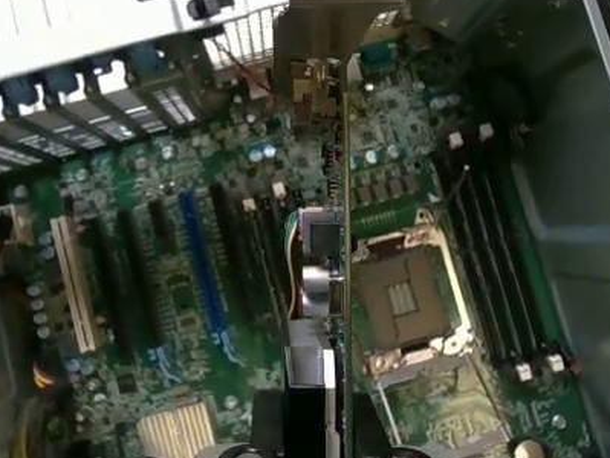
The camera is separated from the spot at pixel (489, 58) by 371 mm.
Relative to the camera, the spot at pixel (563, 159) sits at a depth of 323 mm.
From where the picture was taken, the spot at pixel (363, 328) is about 389 mm away.
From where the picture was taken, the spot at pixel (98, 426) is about 381 mm away.
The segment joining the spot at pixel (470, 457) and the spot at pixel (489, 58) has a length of 233 mm.
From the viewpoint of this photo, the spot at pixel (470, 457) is 344 mm away.
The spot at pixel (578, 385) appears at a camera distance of 393 mm.
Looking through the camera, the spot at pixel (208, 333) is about 387 mm away.
